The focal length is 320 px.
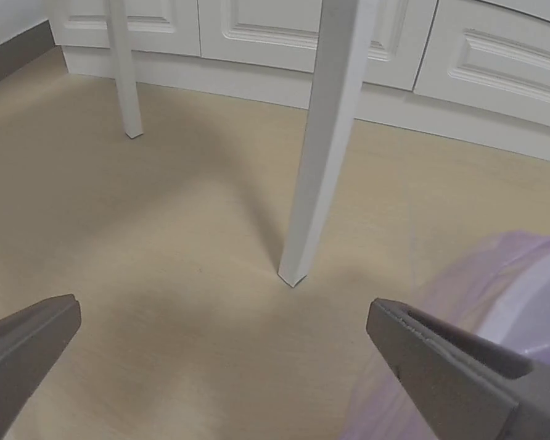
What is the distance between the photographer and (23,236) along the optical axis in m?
0.363

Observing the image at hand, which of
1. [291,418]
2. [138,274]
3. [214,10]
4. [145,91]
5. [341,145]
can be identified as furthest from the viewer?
[145,91]

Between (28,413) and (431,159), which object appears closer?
(28,413)

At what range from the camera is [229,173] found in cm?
48.2

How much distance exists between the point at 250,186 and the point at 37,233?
31.4cm

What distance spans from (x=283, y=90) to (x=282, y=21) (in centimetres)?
13.9

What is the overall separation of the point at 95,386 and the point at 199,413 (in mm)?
105

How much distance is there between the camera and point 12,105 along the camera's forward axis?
54.7 centimetres

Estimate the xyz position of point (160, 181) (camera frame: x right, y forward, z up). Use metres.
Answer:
(-0.171, 0.457, 0.055)

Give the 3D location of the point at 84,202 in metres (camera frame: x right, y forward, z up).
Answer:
(-0.273, 0.414, 0.016)

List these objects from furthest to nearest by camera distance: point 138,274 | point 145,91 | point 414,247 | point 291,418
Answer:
point 145,91, point 414,247, point 138,274, point 291,418

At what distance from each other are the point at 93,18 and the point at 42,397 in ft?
2.221

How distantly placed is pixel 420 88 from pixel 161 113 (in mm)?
488

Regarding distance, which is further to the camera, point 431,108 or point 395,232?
point 431,108

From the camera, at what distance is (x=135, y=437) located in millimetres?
257

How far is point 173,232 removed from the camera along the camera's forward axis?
40.4 cm

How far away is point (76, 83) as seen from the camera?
624 millimetres

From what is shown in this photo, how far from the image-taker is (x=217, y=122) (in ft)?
1.851

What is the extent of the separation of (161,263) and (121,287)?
0.056m

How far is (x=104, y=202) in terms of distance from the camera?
0.419 metres

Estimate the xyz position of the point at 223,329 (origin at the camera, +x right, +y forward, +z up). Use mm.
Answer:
(-51, 336, -117)

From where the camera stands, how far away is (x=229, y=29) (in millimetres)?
497

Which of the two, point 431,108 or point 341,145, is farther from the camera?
point 431,108
